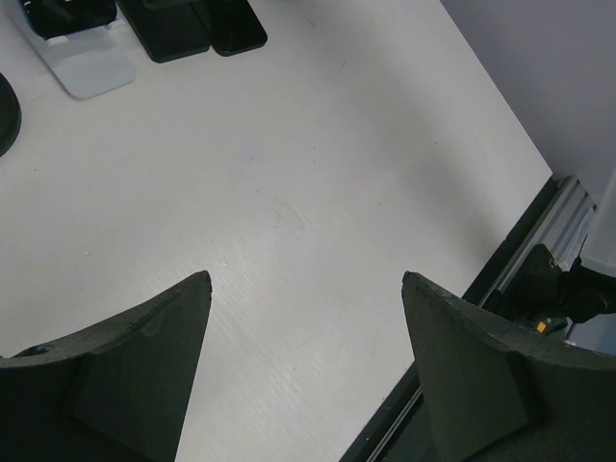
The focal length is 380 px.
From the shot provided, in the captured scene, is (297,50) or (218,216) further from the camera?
(297,50)

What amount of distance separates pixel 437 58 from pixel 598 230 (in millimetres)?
362

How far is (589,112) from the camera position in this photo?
2.097ft

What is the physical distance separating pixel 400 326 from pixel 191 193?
281mm

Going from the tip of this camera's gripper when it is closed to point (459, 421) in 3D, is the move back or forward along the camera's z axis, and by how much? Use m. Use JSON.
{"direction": "back", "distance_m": 0.056}

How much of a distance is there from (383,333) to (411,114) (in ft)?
1.036

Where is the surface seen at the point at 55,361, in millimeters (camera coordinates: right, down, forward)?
(-44, 21, 64)

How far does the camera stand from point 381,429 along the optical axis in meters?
0.409

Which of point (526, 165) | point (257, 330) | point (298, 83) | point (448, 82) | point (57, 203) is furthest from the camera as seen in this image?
point (526, 165)

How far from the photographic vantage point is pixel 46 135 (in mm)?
327

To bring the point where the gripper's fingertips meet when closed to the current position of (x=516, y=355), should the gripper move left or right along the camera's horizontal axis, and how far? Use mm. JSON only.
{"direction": "right", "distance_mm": 40}

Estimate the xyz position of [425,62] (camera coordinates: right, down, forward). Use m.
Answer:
(0.181, -0.275, 0.589)

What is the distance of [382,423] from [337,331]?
0.372 ft

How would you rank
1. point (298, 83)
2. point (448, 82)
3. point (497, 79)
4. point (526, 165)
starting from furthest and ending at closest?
point (497, 79)
point (526, 165)
point (448, 82)
point (298, 83)

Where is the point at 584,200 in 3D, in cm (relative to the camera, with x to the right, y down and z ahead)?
(51.9, -6.9, 70.6)

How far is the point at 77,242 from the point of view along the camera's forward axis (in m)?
0.319

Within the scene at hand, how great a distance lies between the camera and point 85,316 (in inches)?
12.18

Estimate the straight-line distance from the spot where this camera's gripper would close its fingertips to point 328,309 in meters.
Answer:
0.271

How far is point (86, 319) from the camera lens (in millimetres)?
309

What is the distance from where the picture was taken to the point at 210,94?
408 millimetres

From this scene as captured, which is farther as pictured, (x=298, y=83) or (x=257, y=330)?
(x=298, y=83)

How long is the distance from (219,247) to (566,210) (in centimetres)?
62.9

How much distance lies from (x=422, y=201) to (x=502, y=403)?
18.25 inches

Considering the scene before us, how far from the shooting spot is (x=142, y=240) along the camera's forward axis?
13.51 inches

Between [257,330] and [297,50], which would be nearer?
[257,330]

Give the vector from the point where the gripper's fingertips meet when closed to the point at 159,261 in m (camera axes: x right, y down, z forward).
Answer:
(-0.137, 0.005, 0.196)

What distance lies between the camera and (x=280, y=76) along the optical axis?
456mm
